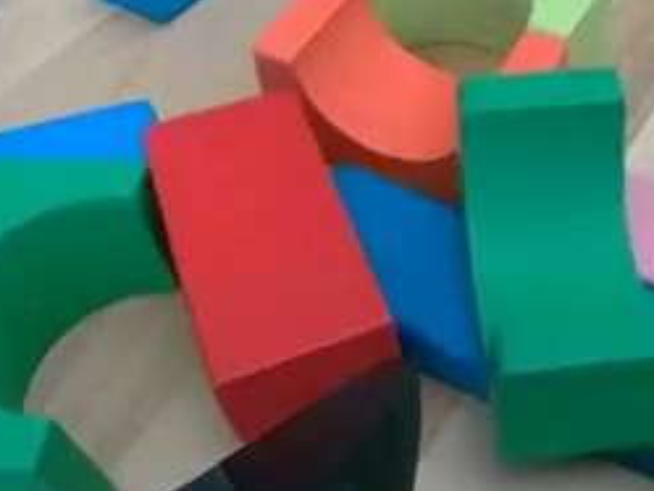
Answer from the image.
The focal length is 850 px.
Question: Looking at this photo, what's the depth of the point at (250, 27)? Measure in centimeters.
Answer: 23.4 cm

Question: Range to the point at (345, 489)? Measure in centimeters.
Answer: 7.9 cm

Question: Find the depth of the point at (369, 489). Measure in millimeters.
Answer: 86 mm

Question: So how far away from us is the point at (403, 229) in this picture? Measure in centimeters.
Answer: 16.7 cm

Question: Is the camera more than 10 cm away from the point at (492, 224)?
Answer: yes

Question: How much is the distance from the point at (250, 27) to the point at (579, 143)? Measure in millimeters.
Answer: 120 mm

